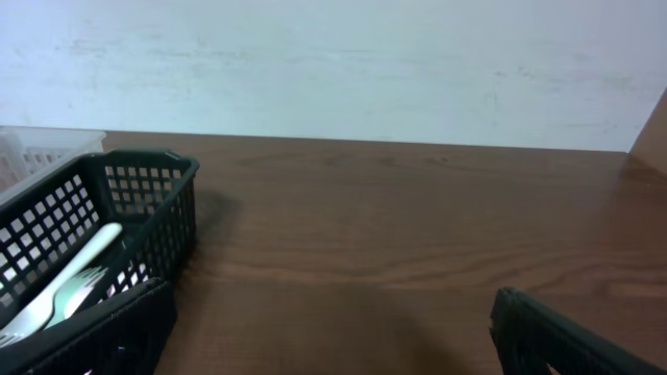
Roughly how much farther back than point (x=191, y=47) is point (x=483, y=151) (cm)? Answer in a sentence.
The difference in camera distance, point (x=483, y=151) minus point (x=191, y=47), is 8.0 cm.
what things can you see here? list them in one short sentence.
there's a brown wood surface, a pale wall, a dark basket with light-coloured utensils in it, a whitish translucent basket behind it, and two black gripper fingers.
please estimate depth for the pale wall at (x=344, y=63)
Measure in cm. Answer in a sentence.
The camera is separated from the pale wall at (x=344, y=63) by 55.6 cm.
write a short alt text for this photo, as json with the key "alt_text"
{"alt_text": "a mostly empty brown wooden table against a pale wall, with a dark basket of utensils on the left and gripper fingers at the bottom corners"}
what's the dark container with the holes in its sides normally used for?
holding and organising small items
